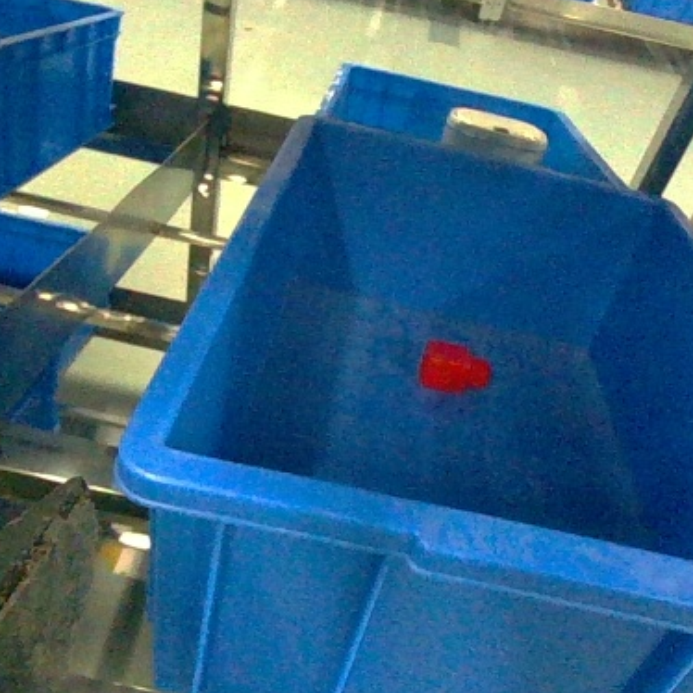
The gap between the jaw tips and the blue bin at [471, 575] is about 18.0 cm.
